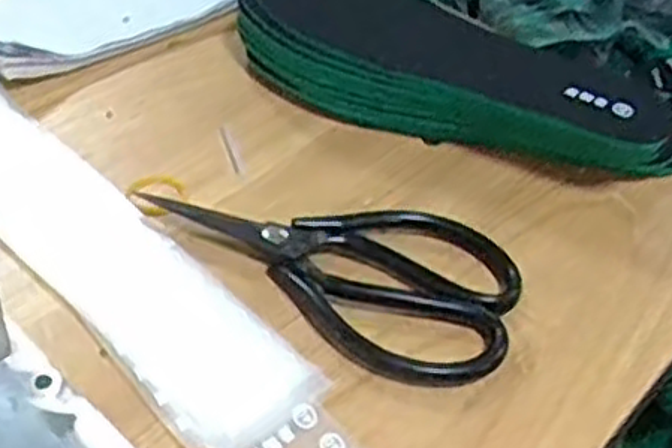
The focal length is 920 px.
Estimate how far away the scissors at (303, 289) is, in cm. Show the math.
Opposite edges: (134, 195), (519, 273)
True size parallel to the image plane ≈ 19.3 cm
Apparent size = √((519 − 134)² + (273 − 195)²) = 393 px
Distance from the camera = focal length × true size / apparent size = 920 × 19.3 / 393 = 45.2 cm
